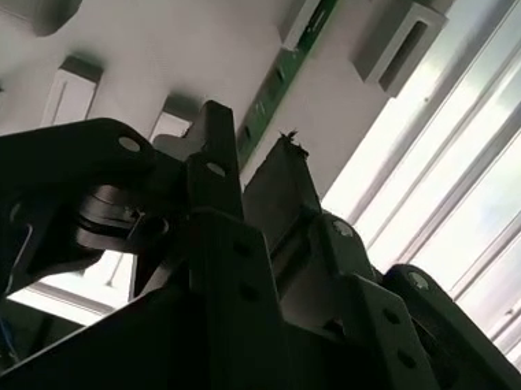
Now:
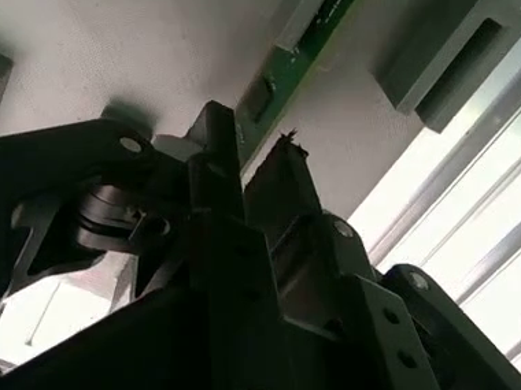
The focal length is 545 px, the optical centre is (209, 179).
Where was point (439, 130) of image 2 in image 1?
[395, 95]
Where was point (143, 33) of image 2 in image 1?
[192, 44]
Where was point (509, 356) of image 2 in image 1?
[477, 273]
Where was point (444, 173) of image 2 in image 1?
[410, 130]
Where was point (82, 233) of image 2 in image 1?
on the gripper
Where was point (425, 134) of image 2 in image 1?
[393, 103]
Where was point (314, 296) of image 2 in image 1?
on the gripper
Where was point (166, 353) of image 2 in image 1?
on the gripper
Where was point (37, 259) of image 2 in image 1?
on the gripper
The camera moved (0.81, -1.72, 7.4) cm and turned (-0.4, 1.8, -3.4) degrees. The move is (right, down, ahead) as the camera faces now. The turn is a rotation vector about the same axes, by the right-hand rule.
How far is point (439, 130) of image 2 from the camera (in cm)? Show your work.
Match in image 1: (395, 95)
Lens distortion: small
Corrected for the turn = (395, 95) rotated by (0.4, -1.8, 3.4) degrees = (381, 103)
Parallax in x = 381 − 439 = -58 px
Pixels from centre = 381 − 209 = 172 px
Depth = (focal length × move right − pixels from centre × move ahead) / parallax = (545 × 0.81 − 172 × 7.4) / (-58) = (441.45 − 1272.8) / (-58) = -831.35 / (-58) = 14.3 cm
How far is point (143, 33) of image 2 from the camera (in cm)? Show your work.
Match in image 1: (192, 44)
Lens distortion: small
Corrected for the turn = (192, 44) rotated by (0.4, -1.8, 3.4) degrees = (183, 39)
Parallax in x = 183 − 143 = 40 px
Pixels from centre = 183 − 209 = -26 px
Depth = (focal length × move right − pixels from centre × move ahead) / parallax = (545 × 0.81 − (-26) × 7.4) / 40 = (441.45 − (-192.4)) / 40 = 633.85 / 40 = 15.8 cm
